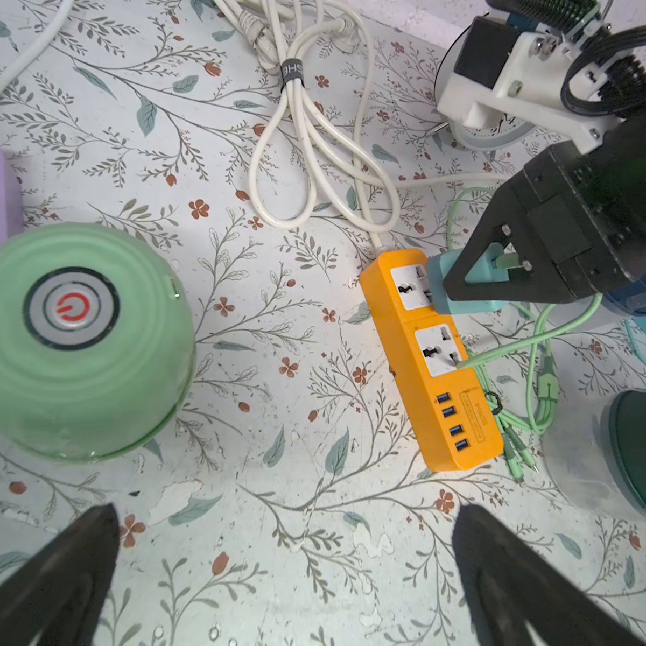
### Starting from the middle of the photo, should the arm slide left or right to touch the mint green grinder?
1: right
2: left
2: left

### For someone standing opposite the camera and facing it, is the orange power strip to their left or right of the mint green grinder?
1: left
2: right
1: left

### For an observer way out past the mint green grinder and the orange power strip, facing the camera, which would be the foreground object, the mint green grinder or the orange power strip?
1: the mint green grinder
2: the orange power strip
2: the orange power strip

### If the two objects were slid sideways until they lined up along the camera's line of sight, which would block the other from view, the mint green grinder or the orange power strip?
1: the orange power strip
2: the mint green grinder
2: the mint green grinder

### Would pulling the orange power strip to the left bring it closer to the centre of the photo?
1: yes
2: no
1: yes

